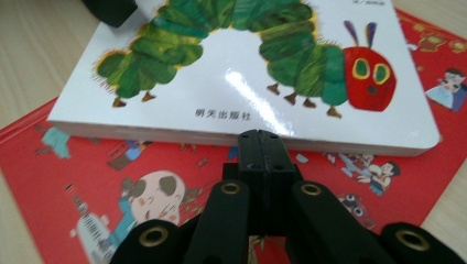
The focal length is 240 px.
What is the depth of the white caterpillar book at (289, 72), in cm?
11.7
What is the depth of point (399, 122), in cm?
9.6
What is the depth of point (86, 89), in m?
0.110
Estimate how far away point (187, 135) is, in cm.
10.2
